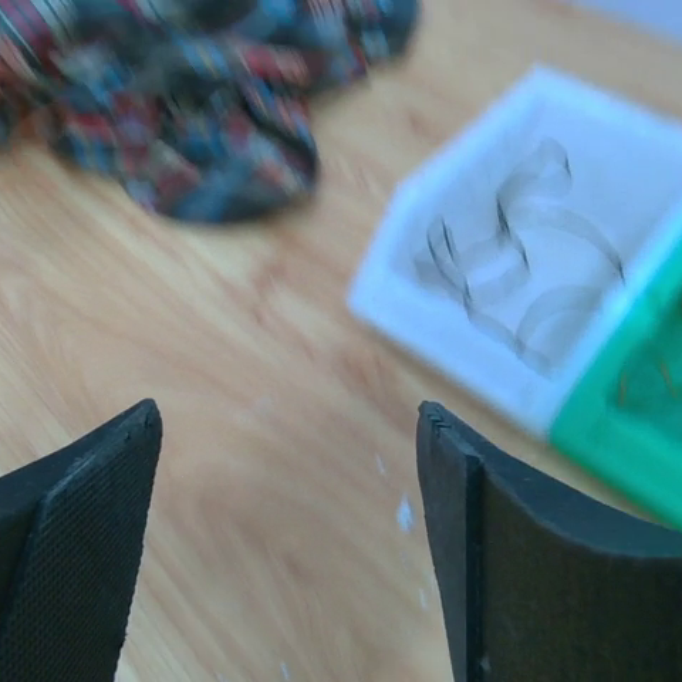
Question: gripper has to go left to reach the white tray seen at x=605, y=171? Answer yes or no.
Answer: no

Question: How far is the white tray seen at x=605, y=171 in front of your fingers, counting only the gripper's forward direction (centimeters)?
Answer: 22.4 cm

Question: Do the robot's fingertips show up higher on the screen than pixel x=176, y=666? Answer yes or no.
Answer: yes

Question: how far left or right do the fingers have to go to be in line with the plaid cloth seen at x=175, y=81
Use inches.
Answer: 3.4 in left

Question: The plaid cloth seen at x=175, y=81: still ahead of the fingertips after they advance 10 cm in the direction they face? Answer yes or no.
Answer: yes

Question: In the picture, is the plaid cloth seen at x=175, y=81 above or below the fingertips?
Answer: above

